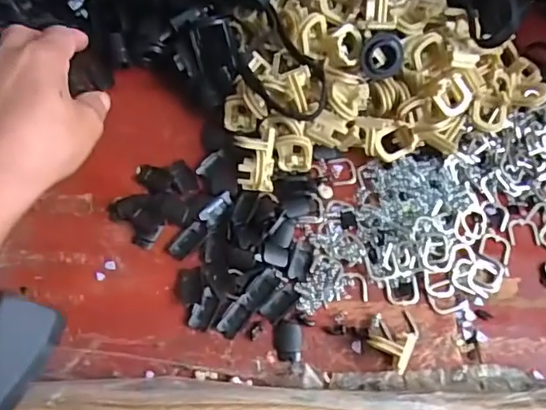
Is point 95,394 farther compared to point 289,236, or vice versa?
point 289,236

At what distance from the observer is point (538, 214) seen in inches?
13.41

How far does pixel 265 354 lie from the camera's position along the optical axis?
301mm

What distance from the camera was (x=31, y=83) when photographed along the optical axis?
0.261 metres

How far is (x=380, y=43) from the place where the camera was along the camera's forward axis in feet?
1.059

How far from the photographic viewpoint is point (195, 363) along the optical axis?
0.296m

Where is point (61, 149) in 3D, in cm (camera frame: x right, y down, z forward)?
(-10.4, -2.7, 25.9)

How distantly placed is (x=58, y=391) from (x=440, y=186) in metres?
0.250

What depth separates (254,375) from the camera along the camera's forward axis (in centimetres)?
29.6

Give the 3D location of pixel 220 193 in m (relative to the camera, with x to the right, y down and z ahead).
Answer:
(-0.033, -0.007, 0.332)

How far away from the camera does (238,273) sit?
31.5 cm

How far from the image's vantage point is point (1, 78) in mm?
263

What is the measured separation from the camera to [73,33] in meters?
0.319

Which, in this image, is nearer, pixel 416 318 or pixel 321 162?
pixel 416 318

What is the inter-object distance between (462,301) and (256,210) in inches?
5.27

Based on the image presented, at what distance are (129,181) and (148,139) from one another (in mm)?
32

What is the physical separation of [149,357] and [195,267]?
0.057 metres

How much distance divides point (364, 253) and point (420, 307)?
0.045 meters

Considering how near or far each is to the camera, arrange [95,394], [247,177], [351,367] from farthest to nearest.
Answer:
[247,177] → [351,367] → [95,394]

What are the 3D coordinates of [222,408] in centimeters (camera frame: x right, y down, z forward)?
(-2.6, 10.5, 27.3)

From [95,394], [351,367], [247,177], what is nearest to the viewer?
[95,394]

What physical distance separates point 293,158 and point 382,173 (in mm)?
58
